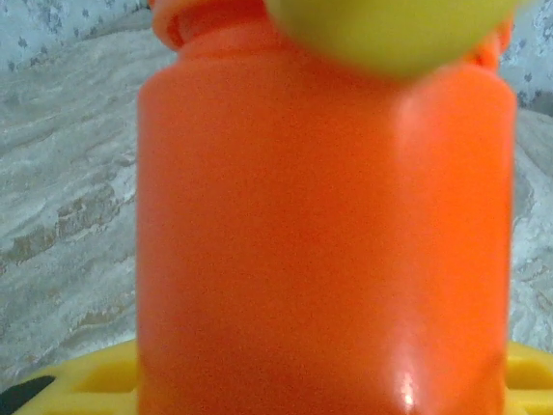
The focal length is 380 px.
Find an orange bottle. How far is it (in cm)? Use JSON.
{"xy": [324, 203], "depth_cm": 4.5}
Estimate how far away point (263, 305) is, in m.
0.046
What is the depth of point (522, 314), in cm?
31.0
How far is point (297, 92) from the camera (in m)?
0.045
